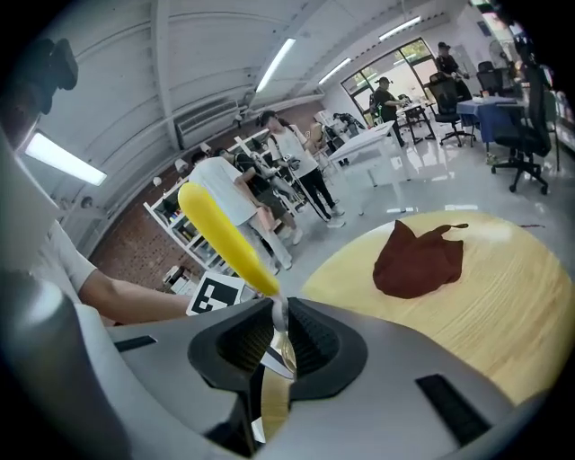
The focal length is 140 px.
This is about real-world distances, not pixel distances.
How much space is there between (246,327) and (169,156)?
3.38 m

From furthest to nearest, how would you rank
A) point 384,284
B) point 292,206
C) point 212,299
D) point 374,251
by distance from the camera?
point 292,206
point 374,251
point 384,284
point 212,299

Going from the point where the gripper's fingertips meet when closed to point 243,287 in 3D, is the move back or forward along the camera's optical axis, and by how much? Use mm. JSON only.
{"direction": "forward", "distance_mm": 78}

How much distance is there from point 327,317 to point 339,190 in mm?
2671

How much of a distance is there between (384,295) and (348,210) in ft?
5.67

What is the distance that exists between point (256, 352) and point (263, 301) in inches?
1.48

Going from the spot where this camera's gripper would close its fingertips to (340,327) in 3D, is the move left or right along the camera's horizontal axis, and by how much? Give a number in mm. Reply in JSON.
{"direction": "right", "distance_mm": 36}

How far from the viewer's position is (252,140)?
239.8 centimetres

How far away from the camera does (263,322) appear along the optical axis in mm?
85

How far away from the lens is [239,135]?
264.6cm

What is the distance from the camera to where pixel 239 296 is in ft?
0.57

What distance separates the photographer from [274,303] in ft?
0.32

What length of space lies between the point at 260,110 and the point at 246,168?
247.7 centimetres

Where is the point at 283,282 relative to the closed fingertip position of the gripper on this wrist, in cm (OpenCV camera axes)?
(-0.8, 51.7, 133.4)

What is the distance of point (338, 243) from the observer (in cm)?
140.2

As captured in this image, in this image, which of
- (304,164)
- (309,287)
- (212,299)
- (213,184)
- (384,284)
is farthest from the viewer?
(304,164)

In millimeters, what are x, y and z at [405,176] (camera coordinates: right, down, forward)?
(1638, -737, 1412)

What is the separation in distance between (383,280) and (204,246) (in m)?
2.31

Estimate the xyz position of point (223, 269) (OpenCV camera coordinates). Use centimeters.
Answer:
(-102.1, 63.6, 210.0)

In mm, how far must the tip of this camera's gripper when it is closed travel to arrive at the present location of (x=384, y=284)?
215

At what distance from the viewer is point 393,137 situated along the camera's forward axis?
45.84 inches

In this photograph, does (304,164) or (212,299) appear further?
(304,164)

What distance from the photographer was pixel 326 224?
181.9cm

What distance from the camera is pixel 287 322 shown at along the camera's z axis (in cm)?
9.5

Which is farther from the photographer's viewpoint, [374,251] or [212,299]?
[374,251]

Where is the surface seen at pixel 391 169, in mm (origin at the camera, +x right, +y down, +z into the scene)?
(929, -537, 949)

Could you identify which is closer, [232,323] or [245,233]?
[232,323]
